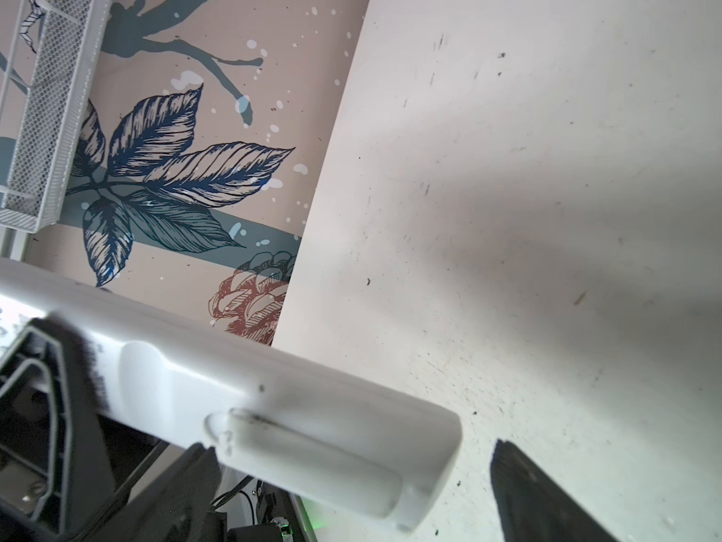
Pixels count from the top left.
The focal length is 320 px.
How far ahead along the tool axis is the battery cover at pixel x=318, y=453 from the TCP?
0.5 cm
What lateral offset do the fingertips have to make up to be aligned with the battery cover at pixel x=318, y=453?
left by 1.0 cm
